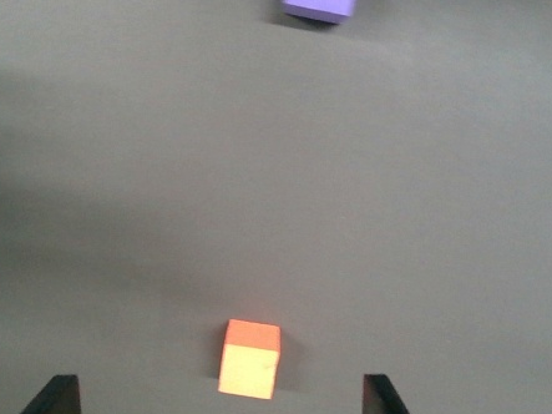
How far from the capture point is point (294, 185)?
547mm

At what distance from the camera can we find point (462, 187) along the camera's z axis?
54.8 centimetres

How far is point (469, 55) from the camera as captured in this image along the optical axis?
1.698ft

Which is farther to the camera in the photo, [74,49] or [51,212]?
[51,212]

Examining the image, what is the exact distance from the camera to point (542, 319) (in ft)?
1.916

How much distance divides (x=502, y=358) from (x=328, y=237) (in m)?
0.264

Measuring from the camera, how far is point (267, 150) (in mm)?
538

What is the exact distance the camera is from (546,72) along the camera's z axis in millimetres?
522

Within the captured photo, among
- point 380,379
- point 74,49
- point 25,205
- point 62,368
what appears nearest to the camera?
point 380,379

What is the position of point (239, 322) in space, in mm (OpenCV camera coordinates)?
(-45, 141, 583)

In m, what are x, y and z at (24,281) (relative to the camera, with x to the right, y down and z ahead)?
(-0.311, 0.092, 0.572)

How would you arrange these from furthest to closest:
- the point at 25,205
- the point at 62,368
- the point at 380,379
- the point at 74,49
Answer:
the point at 62,368 > the point at 25,205 > the point at 74,49 > the point at 380,379

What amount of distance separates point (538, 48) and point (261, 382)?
1.522 ft

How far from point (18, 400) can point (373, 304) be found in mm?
480

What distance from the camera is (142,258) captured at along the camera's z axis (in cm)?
56.6

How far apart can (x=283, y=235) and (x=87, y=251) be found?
235 millimetres

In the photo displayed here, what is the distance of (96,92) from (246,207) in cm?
20.9

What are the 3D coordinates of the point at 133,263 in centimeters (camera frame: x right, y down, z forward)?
(-17.1, 6.8, 56.7)

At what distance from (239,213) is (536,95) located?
34.0 cm

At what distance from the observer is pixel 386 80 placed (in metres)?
0.522

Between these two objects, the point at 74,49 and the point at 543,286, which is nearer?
the point at 74,49

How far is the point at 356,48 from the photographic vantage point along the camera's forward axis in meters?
0.515
